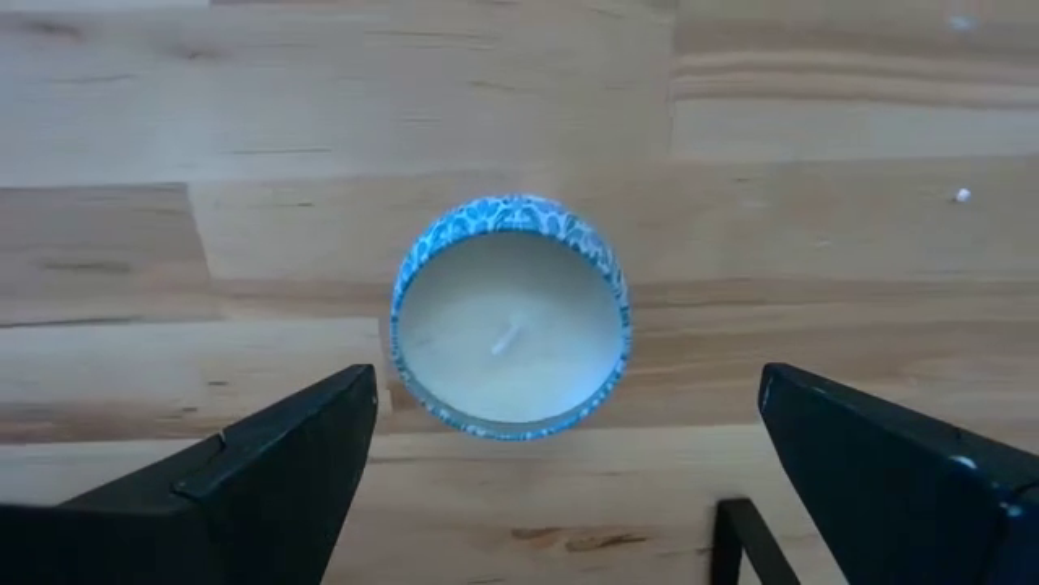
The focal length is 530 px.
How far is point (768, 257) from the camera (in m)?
0.161
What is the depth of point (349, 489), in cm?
9.3
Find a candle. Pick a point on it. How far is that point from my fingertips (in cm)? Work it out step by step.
Where the fingertips would meet: pixel (580, 381), depth: about 10.9 cm
Candle: pixel (507, 317), depth: about 13.9 cm
Forward = object depth - fingertip depth = 13.9 - 10.9 = 3.0 cm
Right of the fingertips: about -1.6 cm
Down from the fingertips: about -1.2 cm
Distance = sqrt(forward^2 + right^2 + down^2) = sqrt(3.0^2 + (-1.6)^2 + (-1.2)^2) = 3.6 cm
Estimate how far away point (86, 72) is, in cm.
14.0
